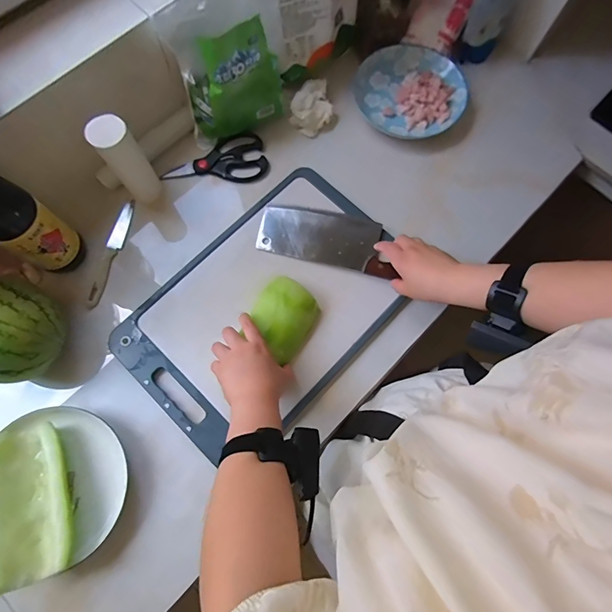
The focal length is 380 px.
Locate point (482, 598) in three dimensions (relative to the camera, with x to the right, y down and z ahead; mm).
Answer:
(69, 115, 151)

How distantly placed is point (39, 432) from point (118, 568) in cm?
20.5

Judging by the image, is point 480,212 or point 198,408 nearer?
point 198,408

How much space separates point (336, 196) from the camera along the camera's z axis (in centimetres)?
64.6

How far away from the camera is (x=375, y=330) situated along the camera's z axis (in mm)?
574

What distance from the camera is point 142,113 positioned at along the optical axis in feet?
2.169

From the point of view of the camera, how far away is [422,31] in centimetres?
70.2

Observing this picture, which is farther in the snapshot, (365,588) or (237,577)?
(237,577)

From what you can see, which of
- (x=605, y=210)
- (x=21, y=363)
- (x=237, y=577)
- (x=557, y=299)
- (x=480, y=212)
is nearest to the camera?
(x=237, y=577)

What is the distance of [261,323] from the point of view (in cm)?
54.6

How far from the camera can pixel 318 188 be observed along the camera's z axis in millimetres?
650

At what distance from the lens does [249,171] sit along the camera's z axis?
25.82 inches

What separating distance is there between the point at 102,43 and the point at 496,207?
2.171ft

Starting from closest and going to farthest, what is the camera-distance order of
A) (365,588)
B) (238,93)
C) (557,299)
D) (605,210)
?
(365,588) → (557,299) → (238,93) → (605,210)

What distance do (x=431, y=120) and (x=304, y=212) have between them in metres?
0.293

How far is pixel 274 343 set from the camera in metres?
0.547

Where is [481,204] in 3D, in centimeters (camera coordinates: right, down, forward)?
(31.3, -18.1, 68.6)

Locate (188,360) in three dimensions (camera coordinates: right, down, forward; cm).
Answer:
(-17.2, 8.0, 56.4)

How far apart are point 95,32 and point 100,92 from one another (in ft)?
0.410

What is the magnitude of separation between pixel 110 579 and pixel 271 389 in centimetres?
33.7

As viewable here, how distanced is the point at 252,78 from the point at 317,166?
167 mm

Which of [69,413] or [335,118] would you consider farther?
[335,118]

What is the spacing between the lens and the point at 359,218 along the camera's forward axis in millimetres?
630
